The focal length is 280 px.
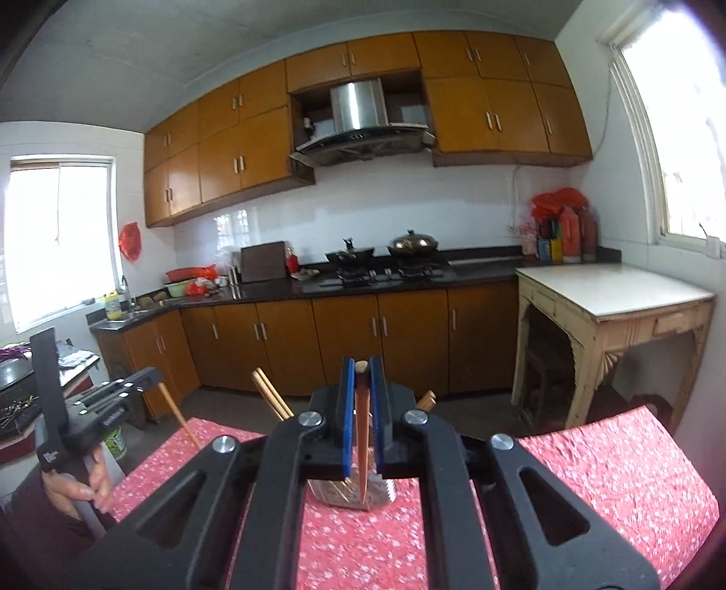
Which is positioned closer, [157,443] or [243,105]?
[157,443]

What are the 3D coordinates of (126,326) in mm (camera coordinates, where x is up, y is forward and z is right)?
(-193, 1296, -1495)

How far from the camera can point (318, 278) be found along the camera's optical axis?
1846 mm

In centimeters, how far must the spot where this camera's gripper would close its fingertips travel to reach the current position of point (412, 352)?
144.2

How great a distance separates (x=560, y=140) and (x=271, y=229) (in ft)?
7.214

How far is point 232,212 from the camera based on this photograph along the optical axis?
2.132 metres

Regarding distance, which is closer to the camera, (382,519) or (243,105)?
(382,519)

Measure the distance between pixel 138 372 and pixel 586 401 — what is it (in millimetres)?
1040

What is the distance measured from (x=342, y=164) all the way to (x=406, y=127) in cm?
66.7

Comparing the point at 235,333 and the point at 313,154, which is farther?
the point at 235,333

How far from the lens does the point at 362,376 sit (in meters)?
0.118

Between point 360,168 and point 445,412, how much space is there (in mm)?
1702

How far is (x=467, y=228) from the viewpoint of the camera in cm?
181.7

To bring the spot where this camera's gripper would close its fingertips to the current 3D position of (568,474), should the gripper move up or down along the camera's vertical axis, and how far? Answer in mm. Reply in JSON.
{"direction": "down", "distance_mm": 284}

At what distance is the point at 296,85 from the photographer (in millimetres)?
1431

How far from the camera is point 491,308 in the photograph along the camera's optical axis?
137.4cm

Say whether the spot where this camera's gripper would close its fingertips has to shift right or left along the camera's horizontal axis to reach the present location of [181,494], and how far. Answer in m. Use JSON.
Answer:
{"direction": "left", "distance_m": 0.047}

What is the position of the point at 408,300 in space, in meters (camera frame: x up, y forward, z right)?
(-0.021, 1.450, 0.241)

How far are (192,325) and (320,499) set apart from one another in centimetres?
184.4

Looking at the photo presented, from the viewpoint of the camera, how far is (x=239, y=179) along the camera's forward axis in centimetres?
166.1

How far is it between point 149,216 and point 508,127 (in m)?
2.868

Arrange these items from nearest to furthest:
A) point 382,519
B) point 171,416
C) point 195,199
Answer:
point 382,519, point 171,416, point 195,199

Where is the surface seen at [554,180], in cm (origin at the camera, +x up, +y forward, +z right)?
(86.6, 159.0, 143.7)

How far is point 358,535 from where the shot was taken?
12.16 inches

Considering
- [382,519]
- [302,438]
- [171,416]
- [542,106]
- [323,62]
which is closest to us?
[302,438]

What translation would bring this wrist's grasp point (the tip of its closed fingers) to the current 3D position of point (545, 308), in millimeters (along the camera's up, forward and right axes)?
(-14, 804, 723)

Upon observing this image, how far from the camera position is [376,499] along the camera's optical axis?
0.367 meters
